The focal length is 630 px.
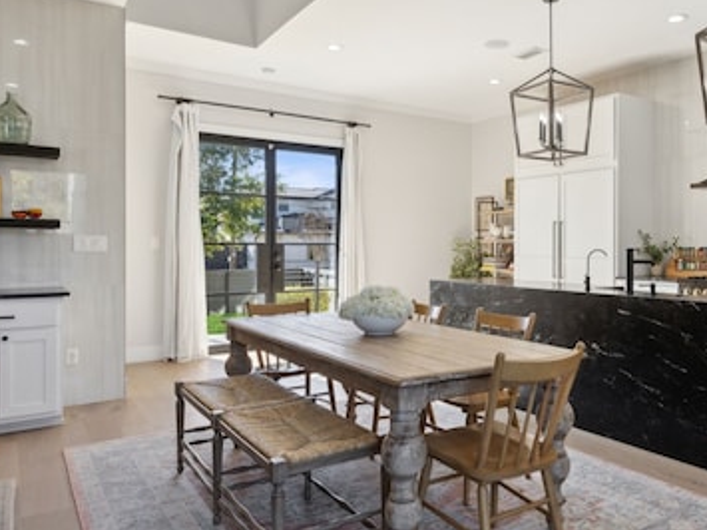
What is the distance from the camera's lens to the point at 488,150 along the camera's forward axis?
787 cm

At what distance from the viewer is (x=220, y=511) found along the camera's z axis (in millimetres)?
2691

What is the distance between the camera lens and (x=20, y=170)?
14.9ft

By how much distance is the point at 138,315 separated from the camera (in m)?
6.36

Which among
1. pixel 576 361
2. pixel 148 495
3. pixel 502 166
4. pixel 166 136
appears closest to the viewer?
pixel 576 361

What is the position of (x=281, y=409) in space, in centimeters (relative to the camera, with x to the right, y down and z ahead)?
(-28, 60, 269)

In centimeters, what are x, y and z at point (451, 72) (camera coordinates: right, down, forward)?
(96, -186, 598)

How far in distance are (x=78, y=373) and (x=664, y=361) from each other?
3878 millimetres

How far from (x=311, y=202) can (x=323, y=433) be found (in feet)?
16.4

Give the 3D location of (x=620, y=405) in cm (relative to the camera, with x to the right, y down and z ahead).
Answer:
(153, 80, 340)

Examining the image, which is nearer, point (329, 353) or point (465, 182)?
point (329, 353)

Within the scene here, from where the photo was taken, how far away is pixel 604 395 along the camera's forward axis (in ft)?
11.5

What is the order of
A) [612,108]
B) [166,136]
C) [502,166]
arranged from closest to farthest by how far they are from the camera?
[612,108] → [166,136] → [502,166]

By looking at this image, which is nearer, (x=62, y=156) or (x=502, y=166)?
(x=62, y=156)

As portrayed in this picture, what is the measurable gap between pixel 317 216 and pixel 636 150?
138 inches

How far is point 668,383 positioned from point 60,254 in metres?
4.00

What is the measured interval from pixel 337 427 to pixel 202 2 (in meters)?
4.05

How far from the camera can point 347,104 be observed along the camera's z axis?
7256 mm

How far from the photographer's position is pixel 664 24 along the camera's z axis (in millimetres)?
4459

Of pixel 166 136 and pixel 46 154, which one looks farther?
pixel 166 136

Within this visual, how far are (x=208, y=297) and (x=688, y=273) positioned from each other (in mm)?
4614

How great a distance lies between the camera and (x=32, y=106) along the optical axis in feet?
14.9

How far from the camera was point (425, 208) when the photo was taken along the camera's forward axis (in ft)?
25.6
